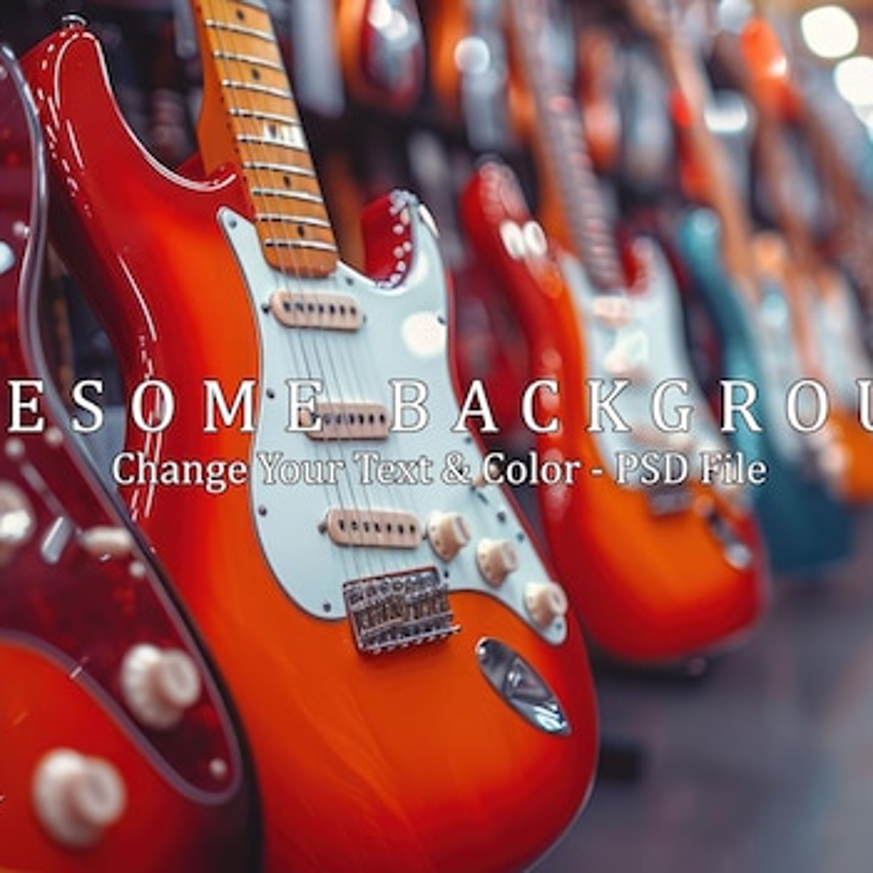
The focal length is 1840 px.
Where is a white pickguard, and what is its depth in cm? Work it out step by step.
Location: (369, 381)
Endpoints: (249, 222), (453, 590)
Size in the image = sqrt((453 - 249)^2 + (590 - 222)^2) = 421 px
Real size ≈ 25.6 cm
Depth = focal length * real size / size in the image = 1840 * 25.6 / 421 = 111.9 cm
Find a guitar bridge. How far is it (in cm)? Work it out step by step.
Location: (399, 610)
Endpoints: (349, 615), (448, 605)
Size in the image = sqrt((448 - 349)^2 + (615 - 605)^2) = 100 px
Real size ≈ 5.8 cm
Depth = focal length * real size / size in the image = 1840 * 5.8 / 100 = 106.7 cm
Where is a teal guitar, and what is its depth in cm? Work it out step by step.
Location: (779, 446)
Endpoints: (697, 207), (819, 568)
Size in the image = sqrt((819 - 697)^2 + (568 - 207)^2) = 381 px
Real size ≈ 40.0 cm
Depth = focal length * real size / size in the image = 1840 * 40.0 / 381 = 193.2 cm
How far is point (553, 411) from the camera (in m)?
1.470
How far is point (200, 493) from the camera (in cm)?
103.5
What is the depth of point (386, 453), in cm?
112.1
